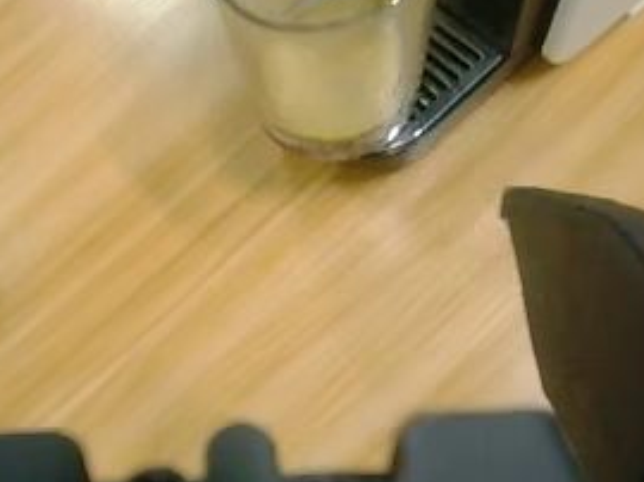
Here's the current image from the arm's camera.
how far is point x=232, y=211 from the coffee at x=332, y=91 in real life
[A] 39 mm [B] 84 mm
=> [B]
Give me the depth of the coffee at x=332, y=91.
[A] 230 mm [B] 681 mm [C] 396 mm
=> [A]
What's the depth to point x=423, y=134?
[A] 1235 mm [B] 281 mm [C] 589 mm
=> [B]
